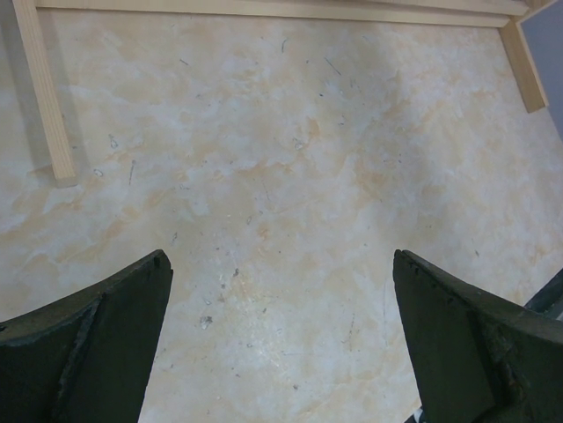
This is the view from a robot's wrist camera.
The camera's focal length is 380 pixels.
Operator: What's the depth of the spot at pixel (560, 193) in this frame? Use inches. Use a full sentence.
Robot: The range from the camera to the spot at pixel (560, 193) is 20.9 in.
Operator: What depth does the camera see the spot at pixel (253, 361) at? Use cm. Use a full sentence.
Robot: The distance between the lens and the spot at pixel (253, 361) is 28.6 cm.
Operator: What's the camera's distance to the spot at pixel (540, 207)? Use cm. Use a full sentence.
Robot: Looking through the camera, the spot at pixel (540, 207) is about 50.2 cm away.
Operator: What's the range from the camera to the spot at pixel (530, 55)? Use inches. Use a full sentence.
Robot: Measured from the camera, the spot at pixel (530, 55) is 20.9 in away.
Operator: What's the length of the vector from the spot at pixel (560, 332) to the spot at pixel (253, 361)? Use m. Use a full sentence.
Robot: Going straight from the spot at pixel (560, 332) to the spot at pixel (253, 361) covers 0.244 m.
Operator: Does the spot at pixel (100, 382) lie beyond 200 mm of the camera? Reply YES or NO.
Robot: NO
